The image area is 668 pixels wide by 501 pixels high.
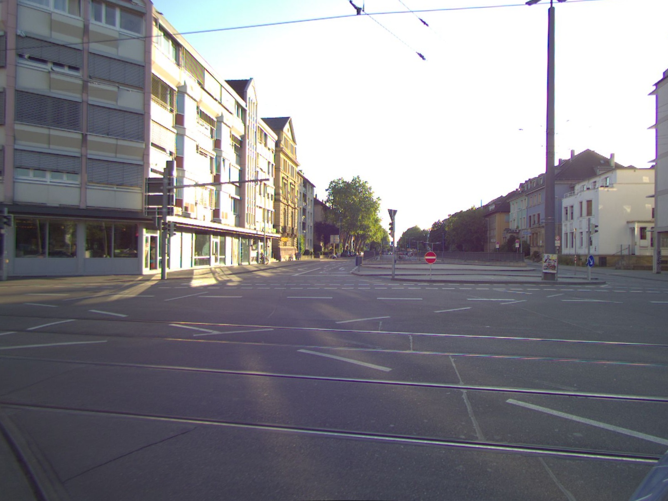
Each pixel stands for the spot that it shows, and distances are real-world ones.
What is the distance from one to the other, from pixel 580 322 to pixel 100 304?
11.8m

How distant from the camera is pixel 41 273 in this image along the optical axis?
77.9 feet

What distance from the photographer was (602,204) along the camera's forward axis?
157 feet

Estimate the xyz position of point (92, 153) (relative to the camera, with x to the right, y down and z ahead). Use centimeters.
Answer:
(-1406, -547, 2456)

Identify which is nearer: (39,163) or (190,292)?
(190,292)

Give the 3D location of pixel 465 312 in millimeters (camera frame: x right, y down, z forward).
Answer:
(3218, 1468, 10048)

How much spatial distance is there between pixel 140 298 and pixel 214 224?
22480mm

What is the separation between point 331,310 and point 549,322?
4.85m

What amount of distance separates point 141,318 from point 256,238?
135ft

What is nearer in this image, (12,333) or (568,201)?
(12,333)

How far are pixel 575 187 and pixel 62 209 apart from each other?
68688 mm

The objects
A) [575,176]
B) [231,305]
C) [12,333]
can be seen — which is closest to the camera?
[12,333]

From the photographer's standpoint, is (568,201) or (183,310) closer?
(183,310)

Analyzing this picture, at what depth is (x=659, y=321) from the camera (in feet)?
29.2

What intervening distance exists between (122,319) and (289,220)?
2232 inches

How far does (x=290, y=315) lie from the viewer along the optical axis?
369 inches

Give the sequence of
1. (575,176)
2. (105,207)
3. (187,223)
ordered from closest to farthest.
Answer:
(105,207)
(187,223)
(575,176)

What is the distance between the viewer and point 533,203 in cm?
7647

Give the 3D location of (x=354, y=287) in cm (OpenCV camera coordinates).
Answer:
(84, 144, 1681)

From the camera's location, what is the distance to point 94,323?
27.1 ft

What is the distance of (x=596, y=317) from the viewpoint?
9.50 m

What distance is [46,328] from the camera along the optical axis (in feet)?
25.9

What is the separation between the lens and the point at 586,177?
64806 millimetres
